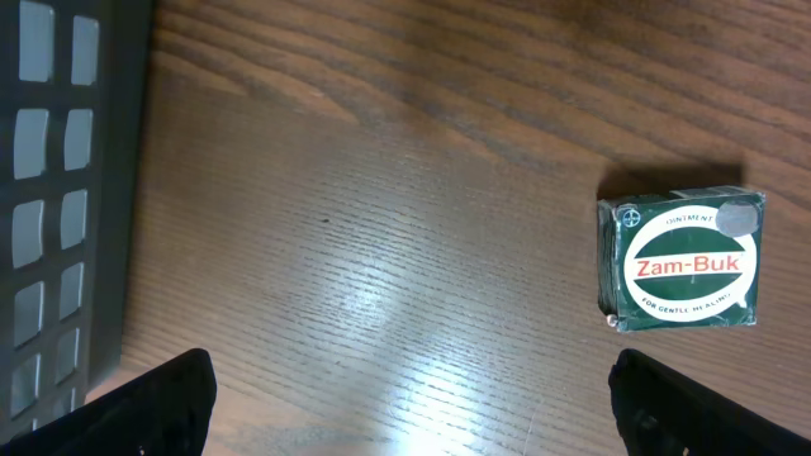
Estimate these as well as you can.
Does the Zam-Buk box at pixel (x=684, y=262) lie on the left-hand or right-hand side of the gripper? Tell me briefly.

right

How far in the gripper's pointing direction does the Zam-Buk box at pixel (x=684, y=262) lie beyond the fingertips? Answer in a sentence.

That'd be 8.9 cm.

